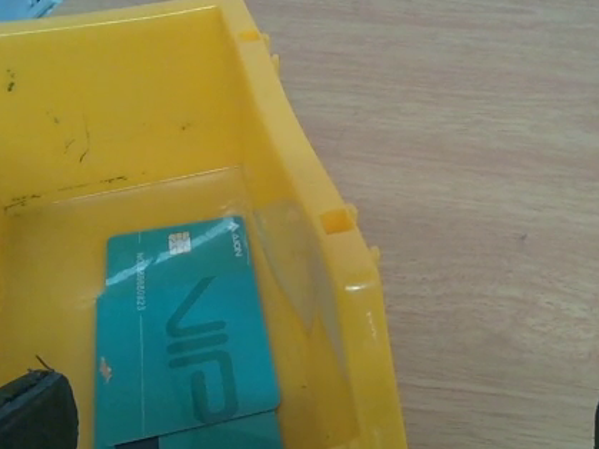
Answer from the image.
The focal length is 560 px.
end effector aim correction toward the yellow bin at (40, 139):
11.5 cm left; 0.4 cm up.
measured depth of the yellow bin:
21.3 cm.
